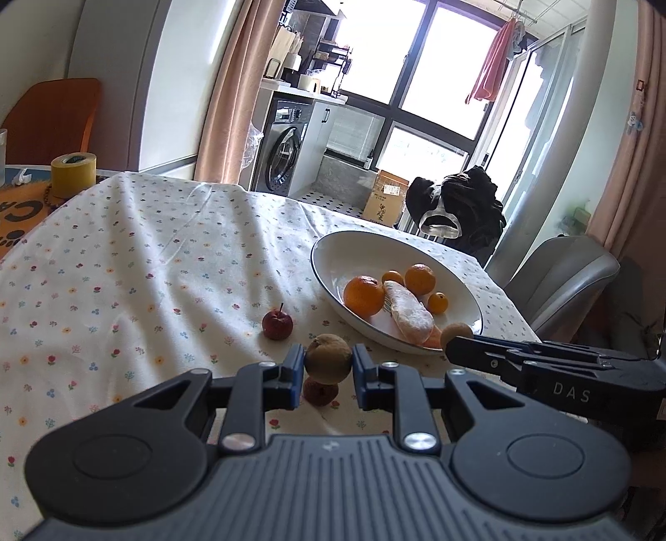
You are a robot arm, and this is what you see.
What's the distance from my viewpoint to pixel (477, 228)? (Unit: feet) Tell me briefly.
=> Looks like 3.7 feet.
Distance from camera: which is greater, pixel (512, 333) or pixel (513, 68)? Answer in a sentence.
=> It would be pixel (513, 68).
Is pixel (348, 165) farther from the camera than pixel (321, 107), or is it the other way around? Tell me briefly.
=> Farther: pixel (348, 165)
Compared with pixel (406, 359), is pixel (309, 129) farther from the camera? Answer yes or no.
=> Yes
